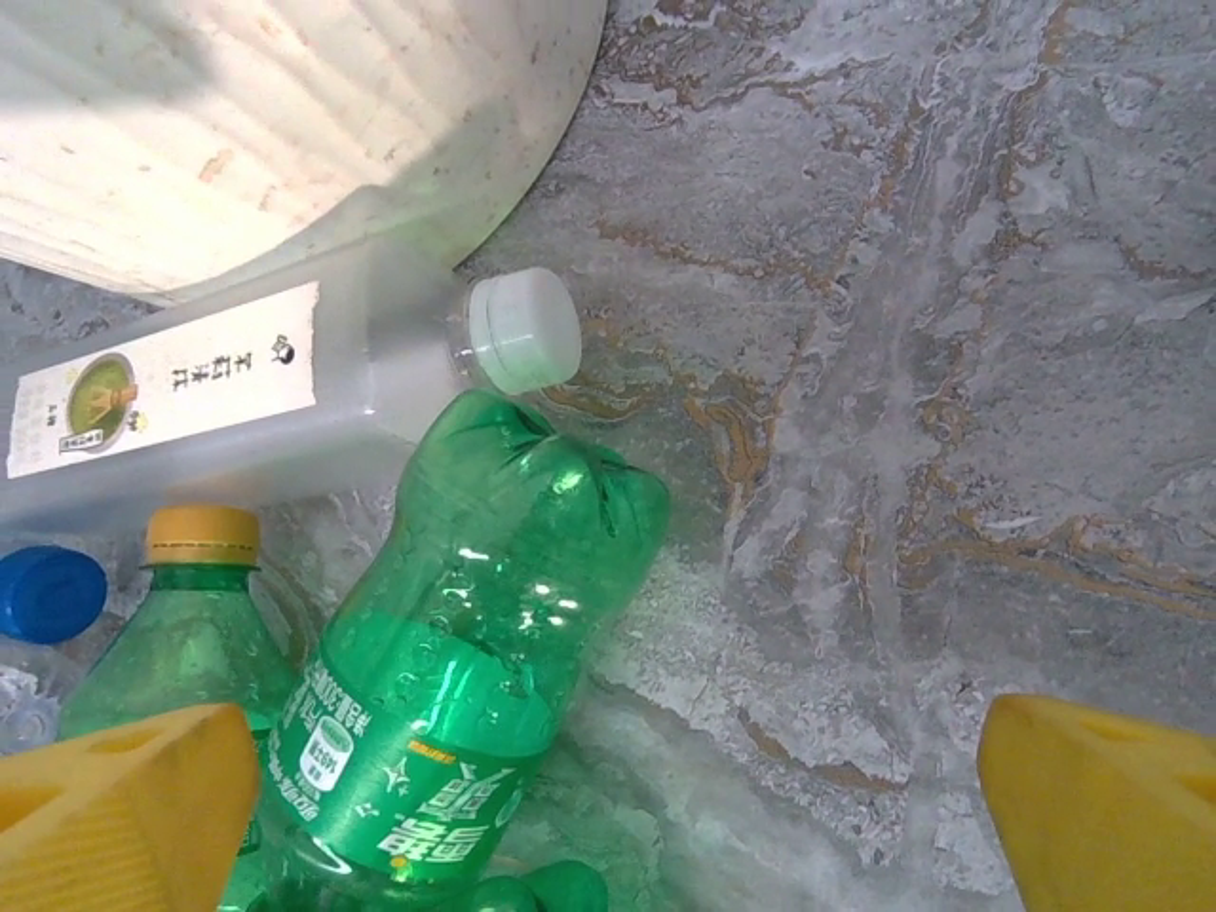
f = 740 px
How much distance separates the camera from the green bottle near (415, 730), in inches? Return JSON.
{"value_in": 5.9}

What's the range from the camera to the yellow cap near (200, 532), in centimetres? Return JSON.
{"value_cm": 21.1}

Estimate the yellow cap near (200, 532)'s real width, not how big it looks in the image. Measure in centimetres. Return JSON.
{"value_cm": 1.6}

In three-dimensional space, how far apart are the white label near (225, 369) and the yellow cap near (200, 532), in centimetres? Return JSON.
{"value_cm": 5.0}

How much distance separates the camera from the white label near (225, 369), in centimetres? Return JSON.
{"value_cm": 19.4}

